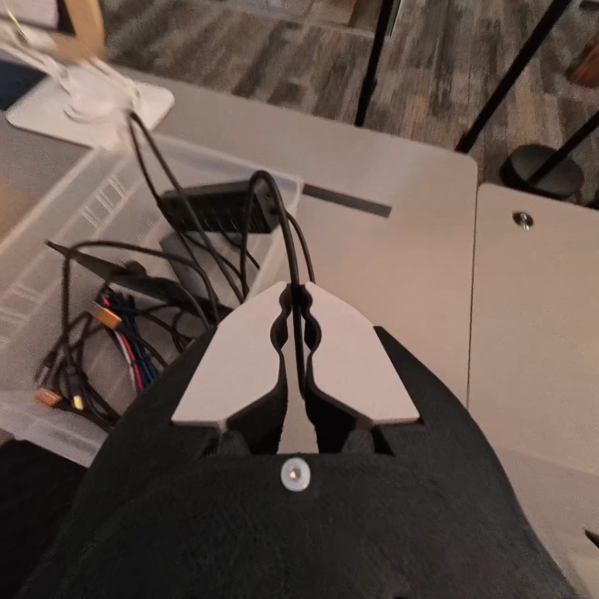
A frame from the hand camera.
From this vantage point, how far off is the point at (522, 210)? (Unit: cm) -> ~41.9 cm
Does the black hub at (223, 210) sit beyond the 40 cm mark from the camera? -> no
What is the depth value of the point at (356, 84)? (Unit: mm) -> ~1700 mm
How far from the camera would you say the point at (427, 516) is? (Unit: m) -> ~0.045 m
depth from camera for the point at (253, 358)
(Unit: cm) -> ~8.2 cm
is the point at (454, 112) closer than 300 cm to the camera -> yes
